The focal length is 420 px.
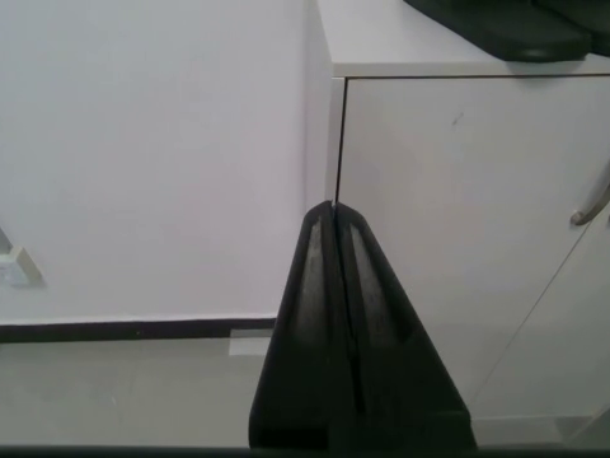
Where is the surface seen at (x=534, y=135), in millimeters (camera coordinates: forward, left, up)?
(349, -193, 79)

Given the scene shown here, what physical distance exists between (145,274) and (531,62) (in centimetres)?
79.6

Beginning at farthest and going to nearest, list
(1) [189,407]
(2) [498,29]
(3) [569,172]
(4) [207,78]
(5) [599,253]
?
(1) [189,407]
(4) [207,78]
(5) [599,253]
(3) [569,172]
(2) [498,29]

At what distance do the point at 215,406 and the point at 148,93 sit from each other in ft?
2.23

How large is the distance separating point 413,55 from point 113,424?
946 mm

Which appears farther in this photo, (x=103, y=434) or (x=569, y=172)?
(x=103, y=434)

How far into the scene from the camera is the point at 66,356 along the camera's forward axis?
3.189 ft

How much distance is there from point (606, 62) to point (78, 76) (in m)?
0.63

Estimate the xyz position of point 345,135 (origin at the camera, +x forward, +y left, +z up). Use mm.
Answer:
(330, -31, 74)

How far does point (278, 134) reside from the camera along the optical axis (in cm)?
66.4

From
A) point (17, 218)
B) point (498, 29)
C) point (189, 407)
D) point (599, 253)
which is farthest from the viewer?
point (189, 407)

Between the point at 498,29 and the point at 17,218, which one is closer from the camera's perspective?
the point at 498,29

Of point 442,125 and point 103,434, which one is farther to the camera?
point 103,434

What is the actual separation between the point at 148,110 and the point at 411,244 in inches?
17.71

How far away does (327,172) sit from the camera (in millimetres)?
352

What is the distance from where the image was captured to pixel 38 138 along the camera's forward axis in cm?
64.3

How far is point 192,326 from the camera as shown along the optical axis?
99.1 centimetres

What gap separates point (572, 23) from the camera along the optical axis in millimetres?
329

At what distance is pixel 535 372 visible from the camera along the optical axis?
66.0cm

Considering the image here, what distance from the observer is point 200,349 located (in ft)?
3.30

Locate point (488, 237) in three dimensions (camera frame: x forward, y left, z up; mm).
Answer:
(430, -190, -9)

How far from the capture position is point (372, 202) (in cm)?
38.2

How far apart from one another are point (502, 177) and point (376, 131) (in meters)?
0.14
